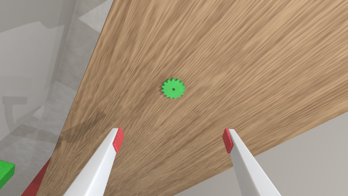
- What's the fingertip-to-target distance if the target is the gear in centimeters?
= 18.4
